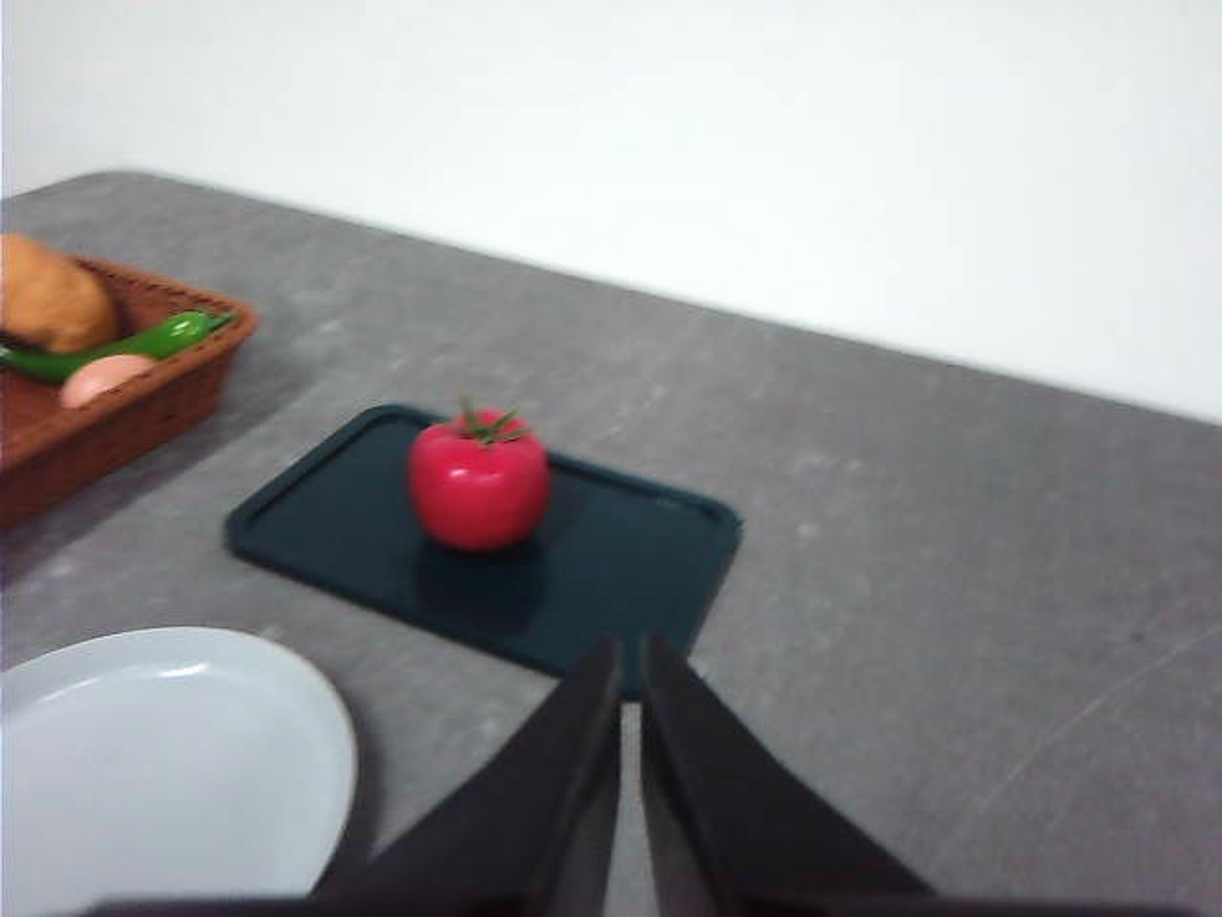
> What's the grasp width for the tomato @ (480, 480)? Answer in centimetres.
Looks like 7.5 cm.
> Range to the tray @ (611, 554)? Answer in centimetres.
Estimated at 49.4 cm.
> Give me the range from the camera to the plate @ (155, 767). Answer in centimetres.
Depth: 36.0 cm.
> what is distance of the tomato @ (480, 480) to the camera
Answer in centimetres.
44.6 cm from the camera.
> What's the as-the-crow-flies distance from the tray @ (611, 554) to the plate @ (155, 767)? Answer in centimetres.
I get 24.2 cm.
